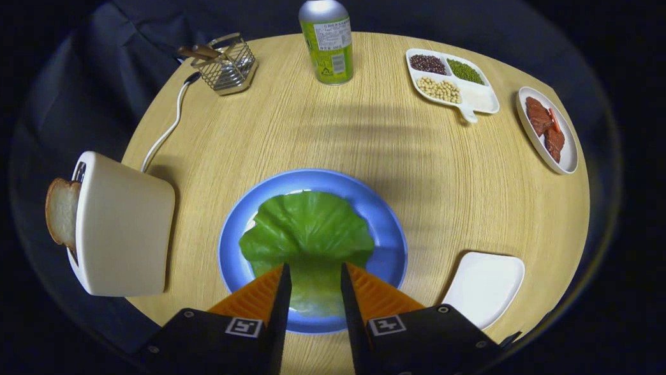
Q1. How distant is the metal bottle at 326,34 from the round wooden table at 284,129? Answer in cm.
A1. 16.1

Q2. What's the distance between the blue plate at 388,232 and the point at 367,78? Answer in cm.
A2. 26.8

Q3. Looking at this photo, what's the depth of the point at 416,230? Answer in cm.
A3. 22.0

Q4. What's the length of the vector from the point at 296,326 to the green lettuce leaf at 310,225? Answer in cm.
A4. 13.8

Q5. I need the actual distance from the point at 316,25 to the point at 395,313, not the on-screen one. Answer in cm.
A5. 29.6

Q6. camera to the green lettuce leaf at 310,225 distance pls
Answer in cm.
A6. 21.1

